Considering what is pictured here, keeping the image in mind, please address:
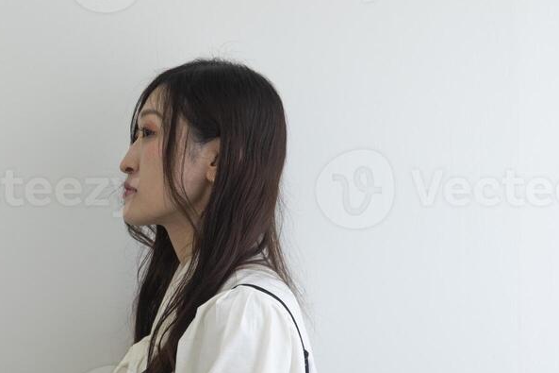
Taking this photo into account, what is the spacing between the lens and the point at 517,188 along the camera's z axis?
77.3 inches

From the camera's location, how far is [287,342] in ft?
4.54

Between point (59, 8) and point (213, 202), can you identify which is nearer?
point (213, 202)

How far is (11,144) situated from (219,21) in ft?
1.47

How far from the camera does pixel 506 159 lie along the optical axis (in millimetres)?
1963

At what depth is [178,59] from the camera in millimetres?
1861

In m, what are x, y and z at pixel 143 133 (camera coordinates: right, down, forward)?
(-0.22, -0.09, 1.60)

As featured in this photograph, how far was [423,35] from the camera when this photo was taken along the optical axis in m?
1.95

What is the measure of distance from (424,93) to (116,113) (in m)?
0.58

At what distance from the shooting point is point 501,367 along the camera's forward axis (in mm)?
1947

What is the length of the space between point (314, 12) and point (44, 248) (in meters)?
0.67

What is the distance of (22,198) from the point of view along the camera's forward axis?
5.88ft

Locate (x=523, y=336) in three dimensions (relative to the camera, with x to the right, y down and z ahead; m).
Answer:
(0.46, 0.29, 1.96)

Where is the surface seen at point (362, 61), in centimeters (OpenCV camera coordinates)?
(15, -23, 192)

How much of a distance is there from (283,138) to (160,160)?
0.64 feet

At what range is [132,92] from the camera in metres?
1.84

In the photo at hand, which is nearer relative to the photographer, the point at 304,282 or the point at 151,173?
the point at 151,173

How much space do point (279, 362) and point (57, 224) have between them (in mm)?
626

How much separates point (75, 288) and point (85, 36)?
1.53ft

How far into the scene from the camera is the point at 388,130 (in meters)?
1.93

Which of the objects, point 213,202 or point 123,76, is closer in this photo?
point 213,202
